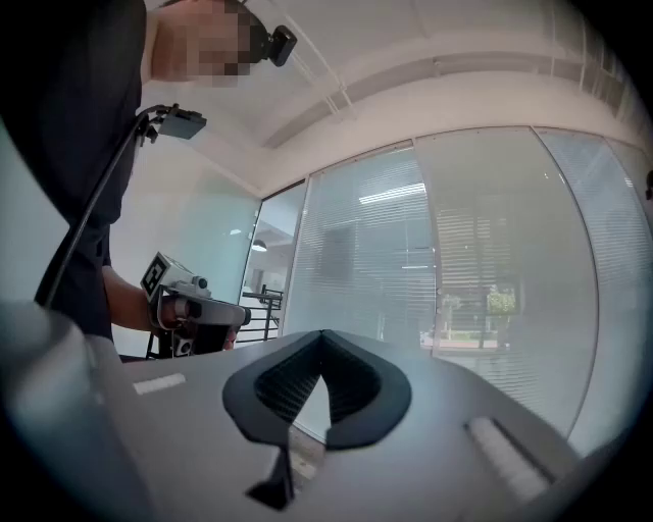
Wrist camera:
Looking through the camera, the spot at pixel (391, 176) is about 94 centimetres away.
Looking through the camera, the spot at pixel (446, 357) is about 51 centimetres away.
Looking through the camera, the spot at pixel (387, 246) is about 87 centimetres away.
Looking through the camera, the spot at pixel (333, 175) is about 128 centimetres away.
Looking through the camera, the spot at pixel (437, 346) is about 55 centimetres away.
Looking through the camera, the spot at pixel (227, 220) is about 163 centimetres away.
